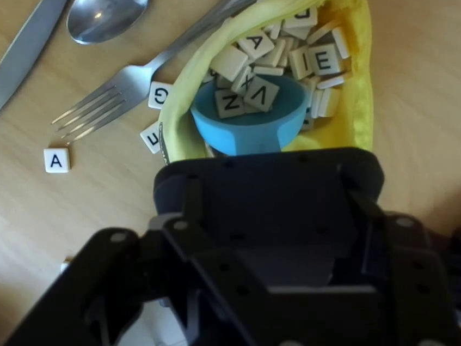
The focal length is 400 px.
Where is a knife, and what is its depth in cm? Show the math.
Location: (17, 63)
Edges: (19, 31), (43, 47)
Apparent size = √((43 − 19)² + (47 − 31)²) = 29 px
Physical size ≈ 2.2 cm
Distance = focal length × physical size / apparent size = 400 × 2.2 / 29 = 30.3 cm
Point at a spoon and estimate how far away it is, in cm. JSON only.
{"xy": [109, 6], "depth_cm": 27.1}
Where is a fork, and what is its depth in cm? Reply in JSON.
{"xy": [121, 94], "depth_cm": 29.6}
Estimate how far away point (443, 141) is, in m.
0.269
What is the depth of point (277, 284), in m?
0.139
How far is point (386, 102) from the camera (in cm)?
27.0
